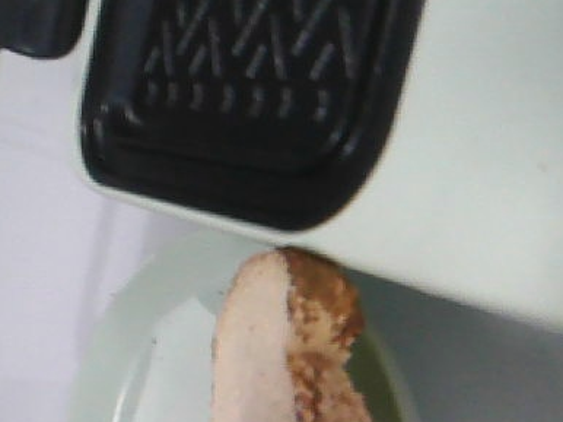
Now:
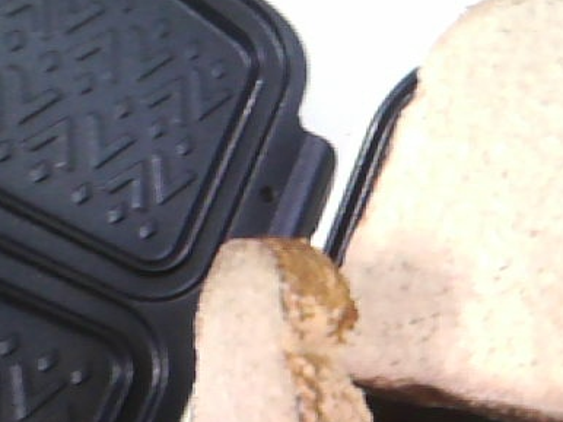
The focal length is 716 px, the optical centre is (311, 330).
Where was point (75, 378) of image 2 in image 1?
out of view
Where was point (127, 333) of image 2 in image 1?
out of view
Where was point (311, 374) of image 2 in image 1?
moved
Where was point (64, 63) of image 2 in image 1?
out of view
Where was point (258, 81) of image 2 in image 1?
out of view
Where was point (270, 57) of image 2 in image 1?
out of view
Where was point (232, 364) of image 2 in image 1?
moved
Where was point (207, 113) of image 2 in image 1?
out of view
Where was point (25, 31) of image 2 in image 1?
out of view
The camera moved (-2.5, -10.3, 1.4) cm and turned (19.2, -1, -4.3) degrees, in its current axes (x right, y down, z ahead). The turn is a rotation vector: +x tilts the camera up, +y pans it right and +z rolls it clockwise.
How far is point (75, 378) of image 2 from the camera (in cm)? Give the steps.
Same point in image 1: out of view, so can't triangulate
Depth by eye ~ 23.9 cm
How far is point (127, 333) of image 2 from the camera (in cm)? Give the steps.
Same point in image 1: out of view, so can't triangulate
Depth by eye ~ 24.6 cm
